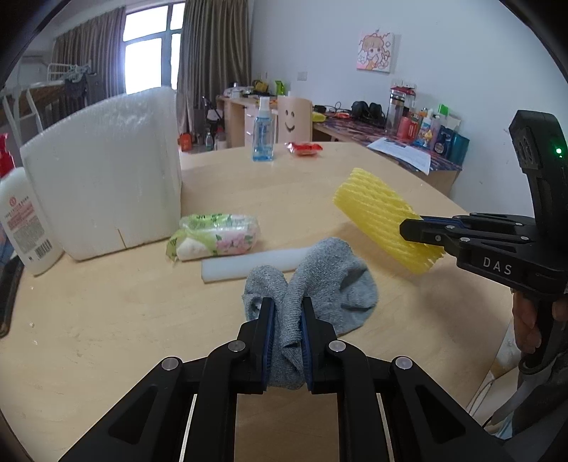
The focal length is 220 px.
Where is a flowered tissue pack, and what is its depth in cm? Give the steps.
Position in the image: (217, 240)
Opposite edges: (209, 214), (214, 256)
Size in pixels = √((214 - 209)² + (256 - 214)²) = 42 px
Real size ≈ 3.9 cm
Distance from the camera = focal length · real size / size in pixels = 220 · 3.9 / 42 = 20.4 cm
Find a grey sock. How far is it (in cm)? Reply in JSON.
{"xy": [320, 281], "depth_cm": 13.0}
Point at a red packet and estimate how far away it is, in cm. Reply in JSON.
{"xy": [305, 148], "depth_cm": 42.6}
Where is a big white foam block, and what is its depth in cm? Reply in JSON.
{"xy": [107, 174], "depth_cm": 14.2}
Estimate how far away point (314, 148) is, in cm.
42.8
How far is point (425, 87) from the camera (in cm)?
72.5
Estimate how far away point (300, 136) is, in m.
0.891
